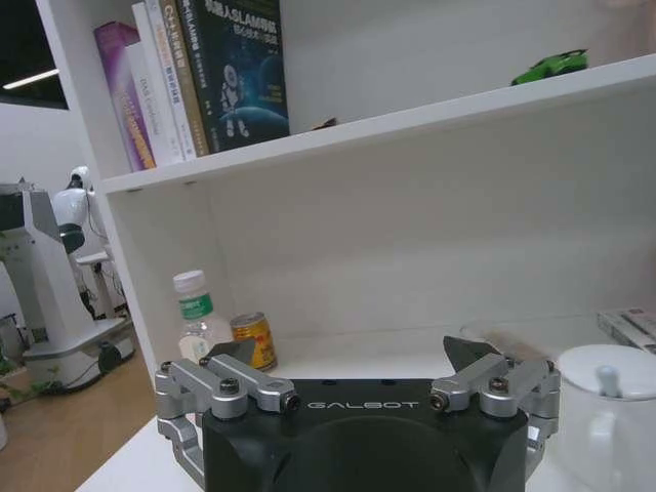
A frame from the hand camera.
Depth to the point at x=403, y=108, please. 63.5 cm
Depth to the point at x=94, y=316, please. 346.5 cm
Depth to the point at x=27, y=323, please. 248.8 cm
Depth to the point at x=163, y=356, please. 59.1 cm
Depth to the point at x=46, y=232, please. 245.5 cm
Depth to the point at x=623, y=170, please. 57.4 cm
